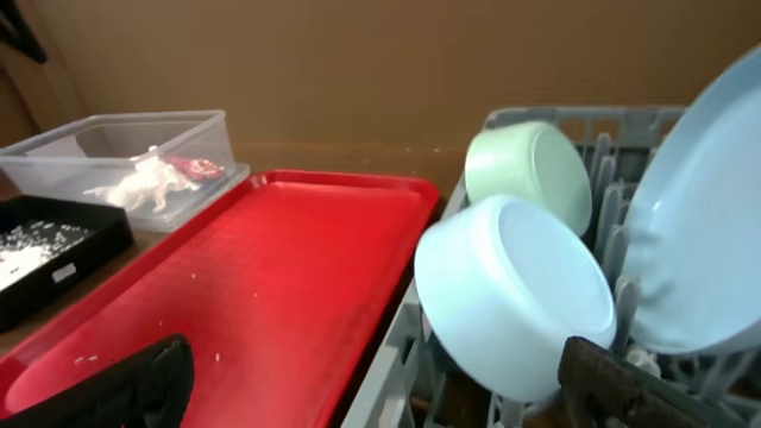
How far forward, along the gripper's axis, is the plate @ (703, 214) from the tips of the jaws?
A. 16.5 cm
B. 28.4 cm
A.
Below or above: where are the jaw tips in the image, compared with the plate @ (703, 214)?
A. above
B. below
B.
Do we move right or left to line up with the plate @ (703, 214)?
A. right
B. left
A.
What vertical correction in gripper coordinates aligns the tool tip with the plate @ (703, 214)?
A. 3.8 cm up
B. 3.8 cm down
B.
